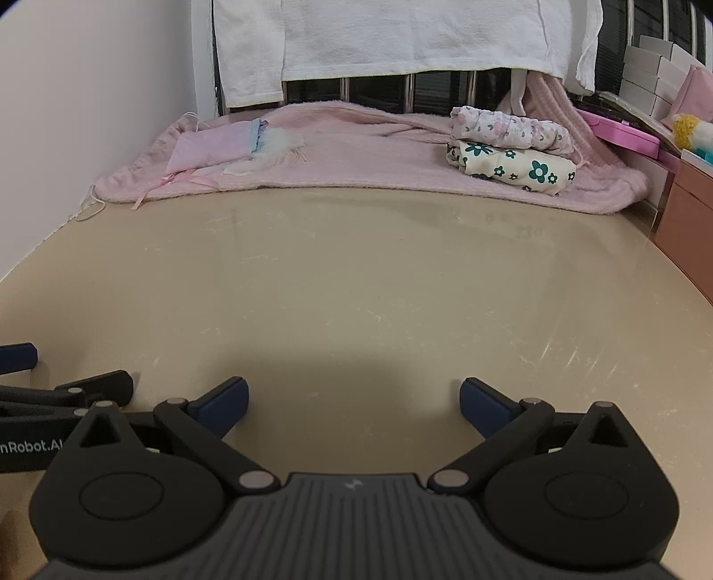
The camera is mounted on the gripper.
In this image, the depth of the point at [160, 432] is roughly 7.3 cm.
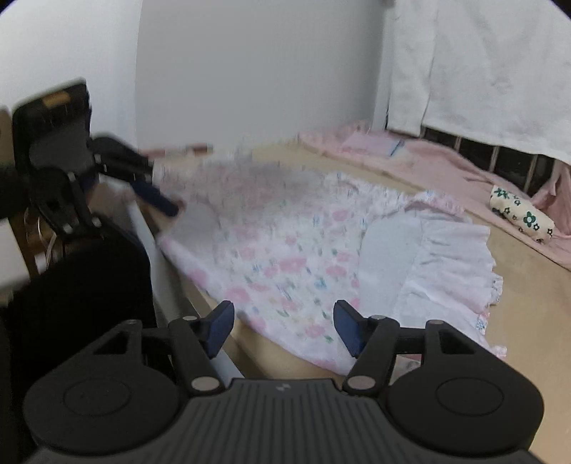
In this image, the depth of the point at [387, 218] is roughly 32.9 cm.
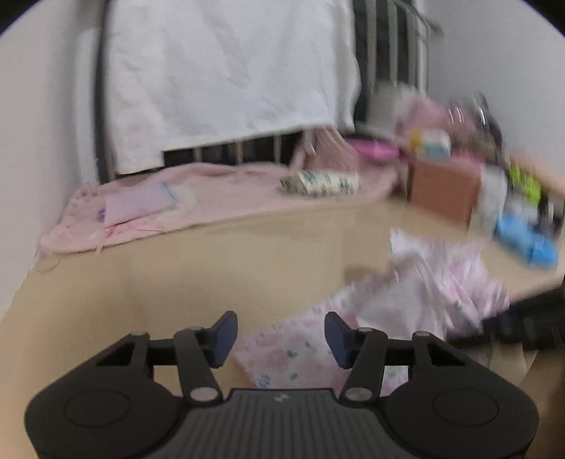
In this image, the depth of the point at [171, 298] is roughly 26.9 cm.
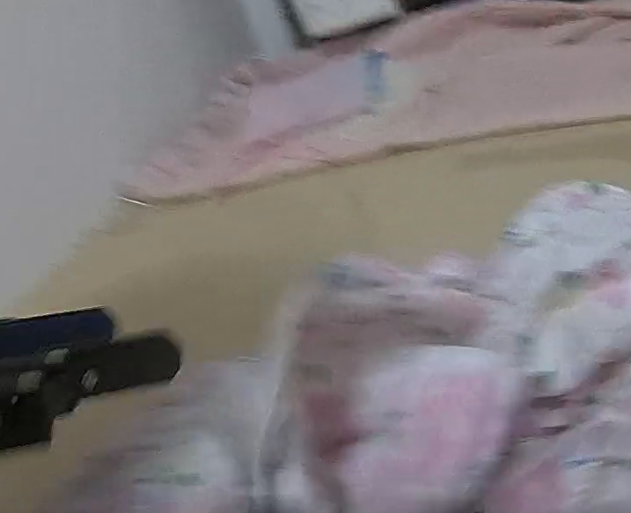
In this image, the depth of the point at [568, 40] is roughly 64.6 cm.
